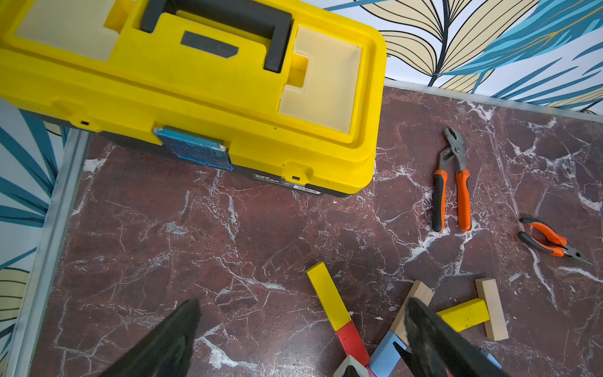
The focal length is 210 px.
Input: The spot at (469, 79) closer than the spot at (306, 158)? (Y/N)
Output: N
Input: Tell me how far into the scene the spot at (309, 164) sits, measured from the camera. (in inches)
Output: It's 8.1 in away.
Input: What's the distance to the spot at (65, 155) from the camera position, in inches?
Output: It's about 13.7 in away.
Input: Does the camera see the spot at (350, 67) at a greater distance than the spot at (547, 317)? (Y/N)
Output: N
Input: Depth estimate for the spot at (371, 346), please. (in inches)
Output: It's roughly 13.1 in from the lens.
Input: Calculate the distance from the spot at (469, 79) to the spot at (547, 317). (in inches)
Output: About 18.2 in.
